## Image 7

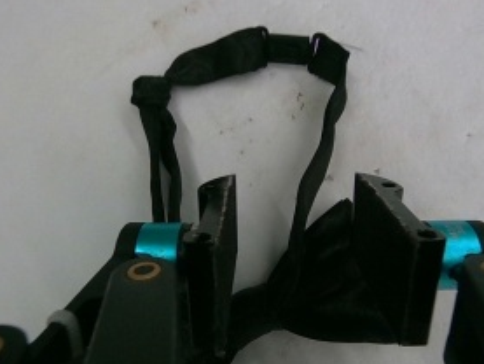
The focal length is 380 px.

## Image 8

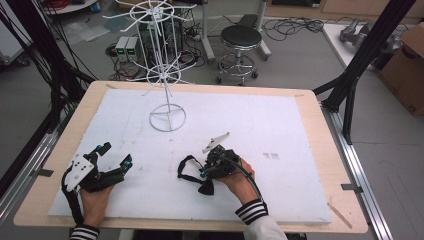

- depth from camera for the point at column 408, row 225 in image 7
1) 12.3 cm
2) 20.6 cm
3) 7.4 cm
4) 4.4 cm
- 3) 7.4 cm
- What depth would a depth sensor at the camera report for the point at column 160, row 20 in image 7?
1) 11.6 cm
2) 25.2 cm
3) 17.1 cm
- 3) 17.1 cm
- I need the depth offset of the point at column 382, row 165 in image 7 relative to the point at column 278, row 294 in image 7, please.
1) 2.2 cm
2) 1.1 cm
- 1) 2.2 cm
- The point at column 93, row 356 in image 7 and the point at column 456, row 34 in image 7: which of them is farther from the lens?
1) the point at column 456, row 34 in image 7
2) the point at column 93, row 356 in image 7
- 1) the point at column 456, row 34 in image 7
